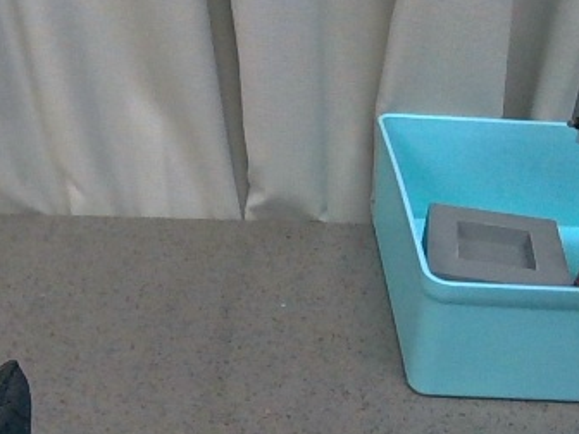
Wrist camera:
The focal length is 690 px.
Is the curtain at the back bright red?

No, it's a pale off-white.

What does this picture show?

A light blue open bin holding a grey block with a rectangular recess sits on a speckled surface in front of a pale curtain.

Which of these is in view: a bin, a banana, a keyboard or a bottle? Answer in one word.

Bin

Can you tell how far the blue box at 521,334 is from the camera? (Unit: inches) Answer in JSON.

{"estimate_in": 16.4}

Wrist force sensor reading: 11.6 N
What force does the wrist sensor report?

11.6 N

